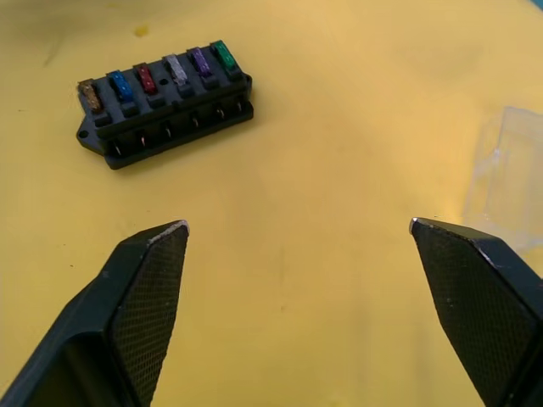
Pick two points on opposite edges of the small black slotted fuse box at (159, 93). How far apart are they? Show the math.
Physical size: about 4.9 cm
Edges: (150, 63), (176, 145)
Apparent size = sqrt((176 - 150)^2 + (145 - 63)^2) = 86 px
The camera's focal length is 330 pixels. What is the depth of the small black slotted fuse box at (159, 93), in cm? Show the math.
Distance from the camera = focal length * physical size / apparent size = 330 * 4.9 / 86 = 18.8 cm
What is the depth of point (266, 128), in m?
0.211
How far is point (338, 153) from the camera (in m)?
0.203
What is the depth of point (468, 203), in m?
0.191
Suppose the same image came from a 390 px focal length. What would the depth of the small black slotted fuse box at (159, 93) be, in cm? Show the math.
Distance from the camera = focal length * physical size / apparent size = 390 * 4.9 / 86 = 22.2 cm
